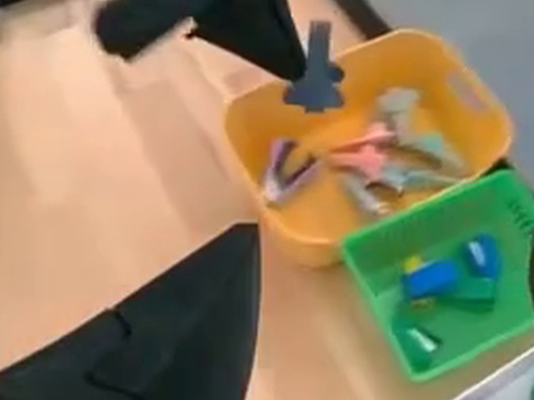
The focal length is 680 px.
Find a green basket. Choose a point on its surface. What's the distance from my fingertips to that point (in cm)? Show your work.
Where the fingertips would meet: pixel (404, 254), depth ≈ 10.9 cm
Green basket: pixel (493, 206), depth ≈ 54.3 cm
Forward = object depth - fingertip depth = 54.3 - 10.9 = 43.4 cm
Right of the fingertips ≈ 11.3 cm
Down from the fingertips ≈ 3.6 cm
Total distance = √(forward² + right² + down²) = √(43.4² + 11.3² + 3.6²) = 45.0 cm
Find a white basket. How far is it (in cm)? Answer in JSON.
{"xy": [501, 392], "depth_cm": 47.7}
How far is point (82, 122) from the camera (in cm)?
60.8
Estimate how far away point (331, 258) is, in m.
0.510
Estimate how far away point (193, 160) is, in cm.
59.0
